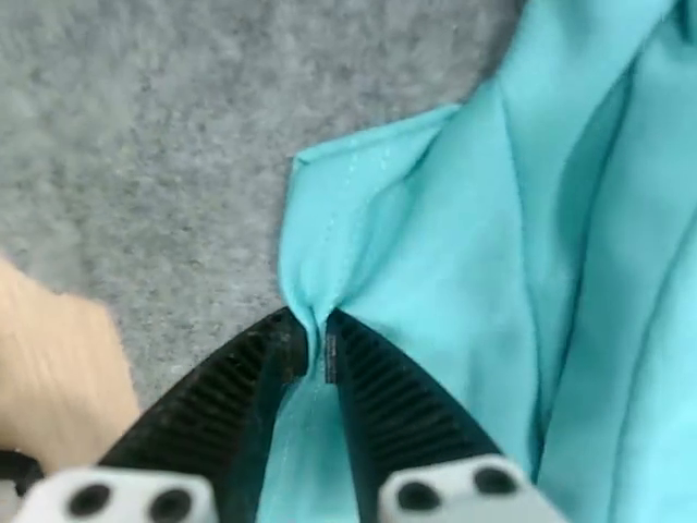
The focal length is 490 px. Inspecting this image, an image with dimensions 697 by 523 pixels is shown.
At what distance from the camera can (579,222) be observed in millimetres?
104

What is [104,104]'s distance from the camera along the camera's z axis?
101mm

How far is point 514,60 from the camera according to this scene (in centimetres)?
9.1

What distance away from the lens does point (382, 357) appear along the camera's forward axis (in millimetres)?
107

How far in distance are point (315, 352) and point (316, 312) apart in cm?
1.1

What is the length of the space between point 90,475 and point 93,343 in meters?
0.065

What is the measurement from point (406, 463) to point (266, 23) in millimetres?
81

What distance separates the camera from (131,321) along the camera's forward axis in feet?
0.419

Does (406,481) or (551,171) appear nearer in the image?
(406,481)

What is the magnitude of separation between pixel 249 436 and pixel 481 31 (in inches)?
3.30

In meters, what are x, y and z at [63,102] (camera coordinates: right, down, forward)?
(-0.057, -0.031, 0.101)

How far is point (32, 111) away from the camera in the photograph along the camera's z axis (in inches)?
4.04

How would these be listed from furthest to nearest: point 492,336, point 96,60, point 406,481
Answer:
point 492,336 > point 96,60 > point 406,481

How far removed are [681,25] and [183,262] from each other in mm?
110

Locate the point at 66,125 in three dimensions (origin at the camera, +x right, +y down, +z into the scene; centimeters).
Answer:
(-5.7, -2.7, 10.3)

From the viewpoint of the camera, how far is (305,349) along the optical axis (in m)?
0.121

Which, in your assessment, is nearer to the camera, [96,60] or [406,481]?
[406,481]

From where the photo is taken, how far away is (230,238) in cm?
11.3

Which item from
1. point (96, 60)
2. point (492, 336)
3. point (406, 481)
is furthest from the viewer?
point (492, 336)

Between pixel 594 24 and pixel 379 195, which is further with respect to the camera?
pixel 379 195

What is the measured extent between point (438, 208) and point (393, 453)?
0.049 metres

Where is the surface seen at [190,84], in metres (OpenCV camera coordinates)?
(-0.030, -0.033, 0.097)

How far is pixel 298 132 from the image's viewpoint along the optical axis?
100mm
